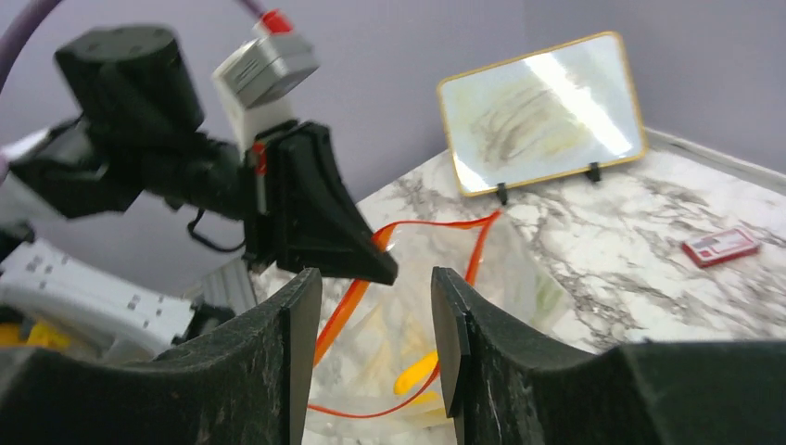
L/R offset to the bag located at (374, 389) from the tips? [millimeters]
19 mm left
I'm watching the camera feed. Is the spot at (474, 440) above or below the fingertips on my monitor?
below
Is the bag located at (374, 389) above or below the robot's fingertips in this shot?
below
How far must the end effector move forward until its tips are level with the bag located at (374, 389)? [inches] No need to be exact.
~3 in
